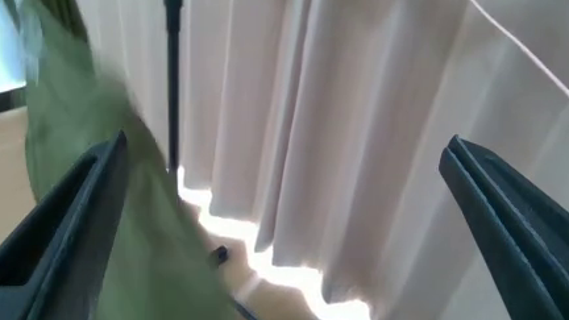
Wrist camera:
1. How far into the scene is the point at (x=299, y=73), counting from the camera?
35.9 inches.
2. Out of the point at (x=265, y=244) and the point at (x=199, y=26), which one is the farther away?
The point at (x=265, y=244).
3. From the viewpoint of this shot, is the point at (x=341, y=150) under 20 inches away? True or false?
False.
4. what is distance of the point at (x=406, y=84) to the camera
30.8 inches.
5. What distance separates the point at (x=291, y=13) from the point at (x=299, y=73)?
4.7 inches.
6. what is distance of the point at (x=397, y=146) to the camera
33.4 inches.
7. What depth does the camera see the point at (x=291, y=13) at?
34.2 inches.
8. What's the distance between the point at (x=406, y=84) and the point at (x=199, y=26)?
20.2 inches.
